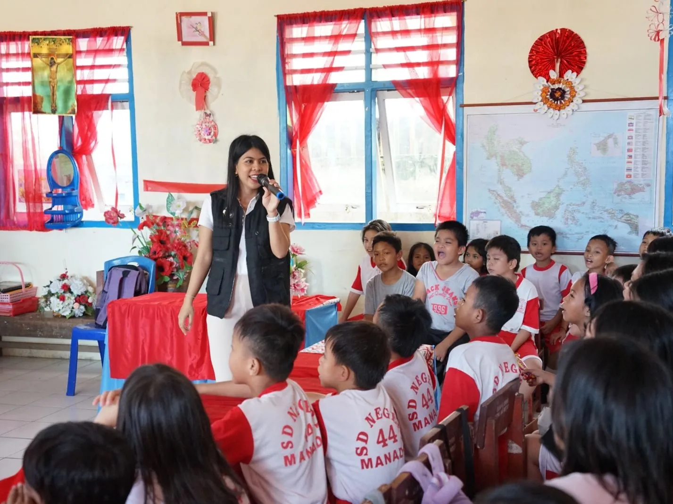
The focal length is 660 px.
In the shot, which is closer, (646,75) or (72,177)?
(646,75)

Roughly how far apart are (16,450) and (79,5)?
354 centimetres

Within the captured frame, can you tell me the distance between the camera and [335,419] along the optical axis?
176 centimetres

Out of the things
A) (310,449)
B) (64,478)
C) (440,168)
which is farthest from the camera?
(440,168)

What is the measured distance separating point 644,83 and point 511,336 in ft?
6.72

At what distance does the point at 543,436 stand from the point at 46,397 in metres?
3.86

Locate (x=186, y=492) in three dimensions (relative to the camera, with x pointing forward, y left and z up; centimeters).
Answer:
(124, 28, -46)

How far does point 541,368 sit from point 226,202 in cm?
151

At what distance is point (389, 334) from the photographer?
2.16 m

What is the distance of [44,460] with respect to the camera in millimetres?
1090

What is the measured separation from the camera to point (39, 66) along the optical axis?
5.27 metres

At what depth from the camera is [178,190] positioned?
5.20 meters

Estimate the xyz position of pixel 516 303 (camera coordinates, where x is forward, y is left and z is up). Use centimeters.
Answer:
(235, -64, -18)

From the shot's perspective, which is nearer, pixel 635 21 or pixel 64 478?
pixel 64 478

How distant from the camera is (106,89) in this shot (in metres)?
5.26

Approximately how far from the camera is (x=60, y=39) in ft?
17.1

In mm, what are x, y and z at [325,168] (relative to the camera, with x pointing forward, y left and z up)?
(4995, 83, 638)

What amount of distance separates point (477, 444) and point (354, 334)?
0.45 metres

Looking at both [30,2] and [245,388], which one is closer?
[245,388]

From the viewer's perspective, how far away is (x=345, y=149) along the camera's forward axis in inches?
195

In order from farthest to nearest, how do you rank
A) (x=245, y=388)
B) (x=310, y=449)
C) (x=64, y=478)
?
(x=245, y=388) > (x=310, y=449) > (x=64, y=478)

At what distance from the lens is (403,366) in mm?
2139

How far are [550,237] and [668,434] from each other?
3.46 metres
